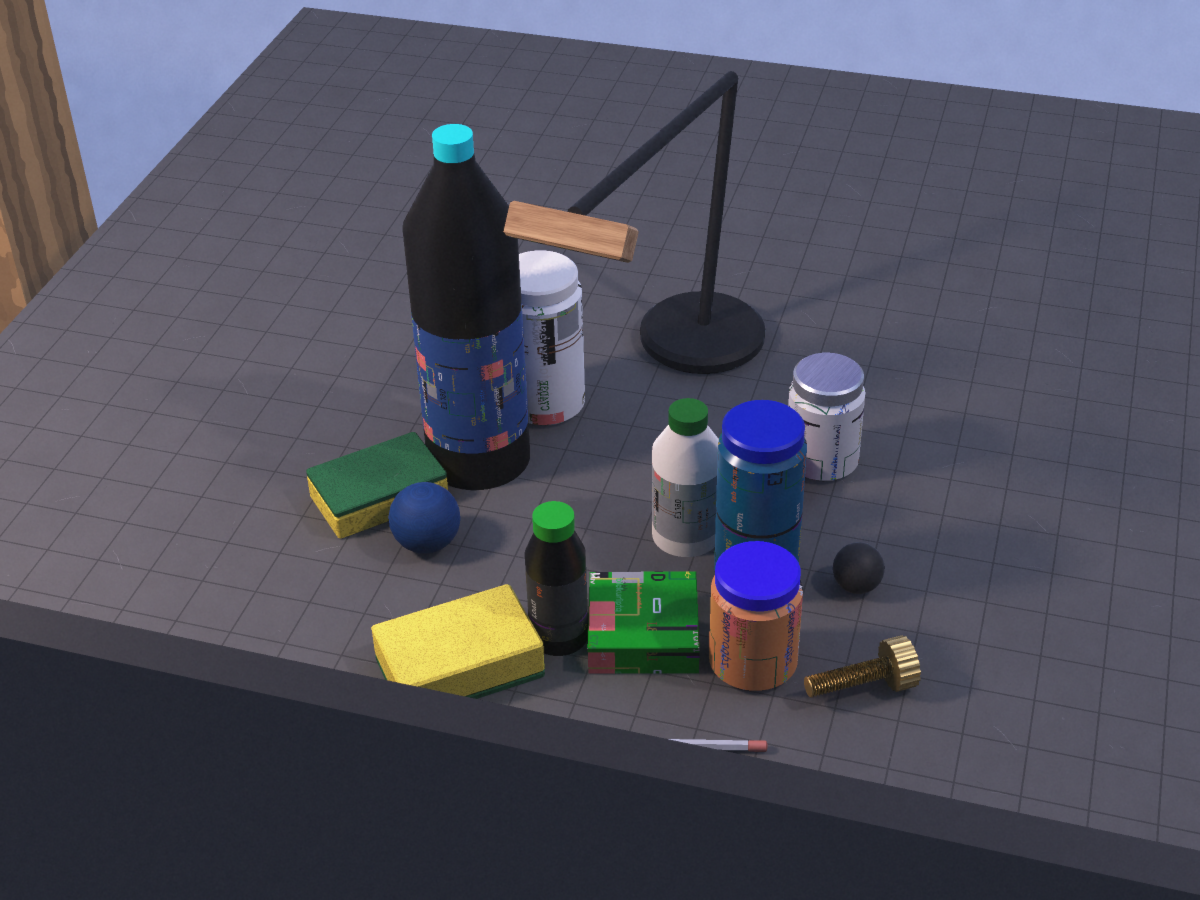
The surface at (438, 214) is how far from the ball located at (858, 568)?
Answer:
About 0.41 m.
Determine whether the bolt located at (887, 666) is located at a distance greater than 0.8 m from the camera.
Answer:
Yep.
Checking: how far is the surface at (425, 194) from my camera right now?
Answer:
About 1.34 m.
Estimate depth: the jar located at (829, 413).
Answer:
About 1.43 m.
